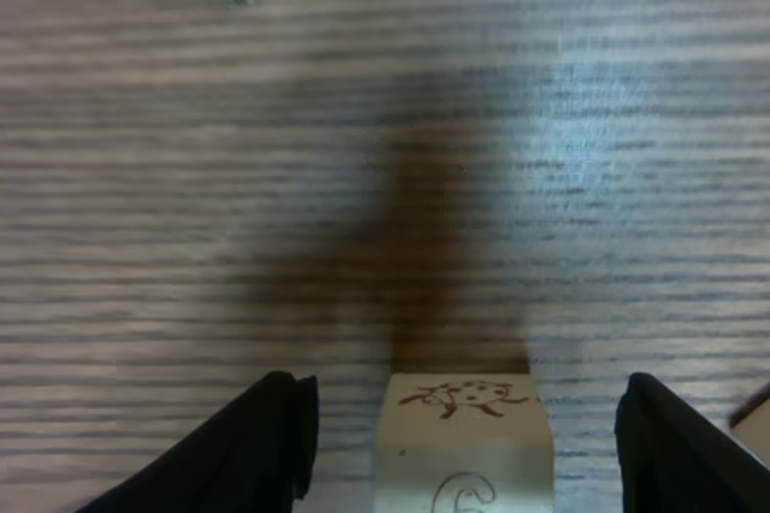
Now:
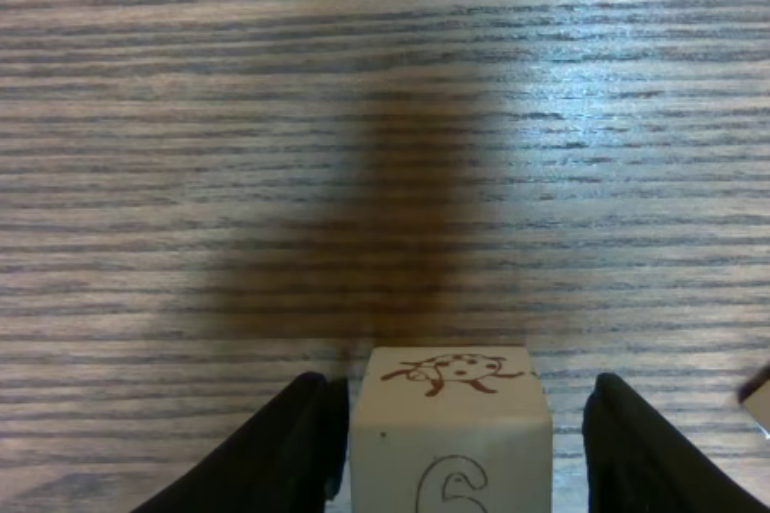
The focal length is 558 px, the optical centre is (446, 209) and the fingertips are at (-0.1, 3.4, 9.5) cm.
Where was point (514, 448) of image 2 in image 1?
[519, 467]
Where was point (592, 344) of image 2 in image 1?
[593, 373]
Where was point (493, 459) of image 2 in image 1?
[501, 476]
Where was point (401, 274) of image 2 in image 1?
[415, 306]
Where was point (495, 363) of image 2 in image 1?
[502, 389]
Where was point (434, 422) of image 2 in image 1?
[448, 442]
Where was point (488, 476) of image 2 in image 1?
[496, 491]
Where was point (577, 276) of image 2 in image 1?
[577, 309]
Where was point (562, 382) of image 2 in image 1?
[565, 408]
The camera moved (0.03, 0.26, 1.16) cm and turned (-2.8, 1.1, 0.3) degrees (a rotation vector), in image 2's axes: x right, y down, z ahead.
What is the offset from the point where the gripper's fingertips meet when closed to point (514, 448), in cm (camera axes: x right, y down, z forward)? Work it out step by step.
Match in image 1: (519, 467)
Lens distortion: small
Without the rotation = (519, 467) rotated by (2.8, -1.1, -0.3) degrees = (508, 434)
Disparity in y = 434 - 448 = -14 px
Pixels from centre = 434 - 209 = 225 px
Depth = (focal length * move down - pixels from centre * move ahead) / disparity = (558 * 0.26 - 225 * 1.16) / (-14) = (145.08 - 261) / (-14) = -115.92 / (-14) = 8.3 cm
Right of the camera = (x - centre x) * depth / focal length = (514 - 446) * 8.3 / 558 = 1.0 cm
Down from the camera = (y - centre y) * depth / focal length = (448 - 209) * 8.3 / 558 = 3.6 cm
Offset = (right, down, depth) - fingertips = (1.0, 3.6, 8.3) - (-0.1, 3.4, 9.5) = (1.1, 0.2, -1.2) cm
If I closed now, would that point be between the fingertips? yes
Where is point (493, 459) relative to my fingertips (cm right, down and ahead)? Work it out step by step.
Match in image 1: (501, 476)
Lens distortion: small
Without the rotation = (501, 476) rotated by (2.8, -1.1, -0.3) degrees = (490, 443)
Disparity in y = 443 - 459 = -16 px
Pixels from centre = 443 - 209 = 234 px
Depth = (focal length * move down - pixels from centre * move ahead) / disparity = (558 * 0.26 - 234 * 1.16) / (-16) = (145.08 - 271.44) / (-16) = -126.36 / (-16) = 7.9 cm
Right of the camera = (x - centre x) * depth / focal length = (493 - 446) * 7.9 / 558 = 0.7 cm
Down from the camera = (y - centre y) * depth / focal length = (459 - 209) * 7.9 / 558 = 3.5 cm
Offset = (right, down, depth) - fingertips = (0.7, 3.5, 7.9) - (-0.1, 3.4, 9.5) = (0.8, 0.1, -1.6) cm
If I closed now, would that point be between the fingertips? yes
